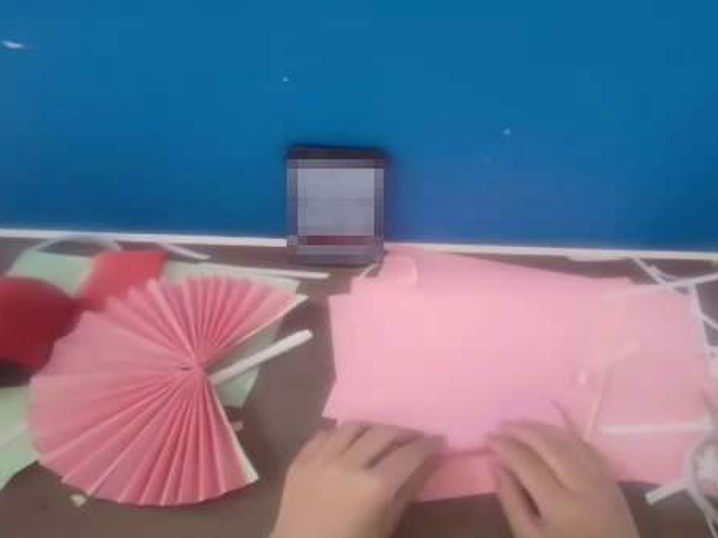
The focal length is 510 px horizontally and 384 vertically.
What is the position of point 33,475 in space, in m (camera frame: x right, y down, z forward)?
(-0.209, 0.176, 0.372)

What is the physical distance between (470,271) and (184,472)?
30.4 cm

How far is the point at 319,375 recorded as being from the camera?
0.42 metres

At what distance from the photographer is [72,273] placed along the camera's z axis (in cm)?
46.8

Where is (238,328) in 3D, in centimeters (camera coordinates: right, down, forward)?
(-9.2, 5.9, 41.7)

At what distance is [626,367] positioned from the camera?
16.29 inches

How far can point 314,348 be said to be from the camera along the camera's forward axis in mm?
438

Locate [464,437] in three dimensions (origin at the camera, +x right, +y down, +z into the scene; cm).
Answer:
(7.8, 15.9, 37.6)

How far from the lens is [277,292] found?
44.7cm

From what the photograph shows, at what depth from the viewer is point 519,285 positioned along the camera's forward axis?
1.545 feet

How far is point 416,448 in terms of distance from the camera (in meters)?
0.34

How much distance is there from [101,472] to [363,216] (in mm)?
295

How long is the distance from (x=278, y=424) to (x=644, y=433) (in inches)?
10.76

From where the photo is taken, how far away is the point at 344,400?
404 millimetres

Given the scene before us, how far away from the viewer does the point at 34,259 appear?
48.0cm

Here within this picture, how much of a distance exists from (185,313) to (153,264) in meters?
0.09
